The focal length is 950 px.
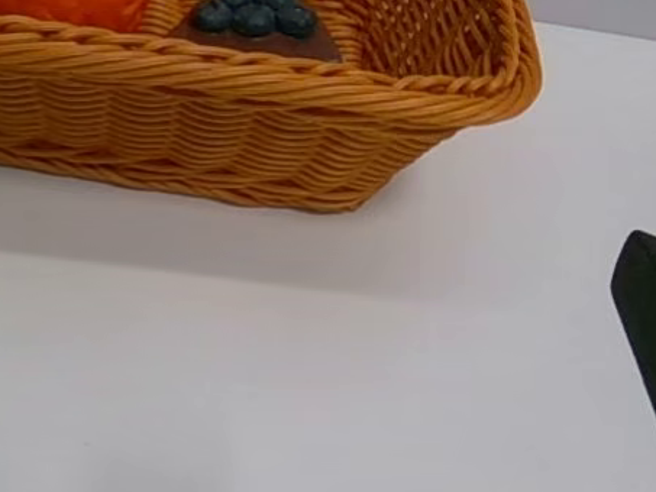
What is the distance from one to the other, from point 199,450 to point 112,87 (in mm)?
125

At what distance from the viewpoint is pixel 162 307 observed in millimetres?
342

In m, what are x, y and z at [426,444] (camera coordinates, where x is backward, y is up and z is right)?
(-0.331, -0.069, 0.033)

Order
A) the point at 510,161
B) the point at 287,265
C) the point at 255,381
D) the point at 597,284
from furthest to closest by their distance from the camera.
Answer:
the point at 510,161 → the point at 597,284 → the point at 287,265 → the point at 255,381

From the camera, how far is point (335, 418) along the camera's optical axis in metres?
0.327

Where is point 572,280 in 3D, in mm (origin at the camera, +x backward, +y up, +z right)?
(-409, -15, 98)

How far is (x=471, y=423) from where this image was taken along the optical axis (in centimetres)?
34.3

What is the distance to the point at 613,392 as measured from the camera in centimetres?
37.1

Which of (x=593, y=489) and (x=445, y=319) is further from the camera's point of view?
(x=445, y=319)

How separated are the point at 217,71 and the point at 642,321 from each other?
0.199 m

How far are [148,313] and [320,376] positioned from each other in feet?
0.217

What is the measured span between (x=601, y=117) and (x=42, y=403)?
317 mm

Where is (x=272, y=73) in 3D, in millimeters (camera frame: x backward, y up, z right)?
(-304, 54, -19)

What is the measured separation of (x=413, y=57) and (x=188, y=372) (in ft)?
0.581

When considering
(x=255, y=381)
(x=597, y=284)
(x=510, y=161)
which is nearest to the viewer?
(x=255, y=381)

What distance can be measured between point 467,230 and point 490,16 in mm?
90

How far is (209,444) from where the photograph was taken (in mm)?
306

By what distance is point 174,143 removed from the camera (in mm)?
351

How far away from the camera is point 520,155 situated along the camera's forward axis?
0.458m

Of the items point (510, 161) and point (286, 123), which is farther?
point (510, 161)

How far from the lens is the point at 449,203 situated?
0.423 m

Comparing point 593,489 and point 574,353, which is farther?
point 574,353

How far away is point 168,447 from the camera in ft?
0.988
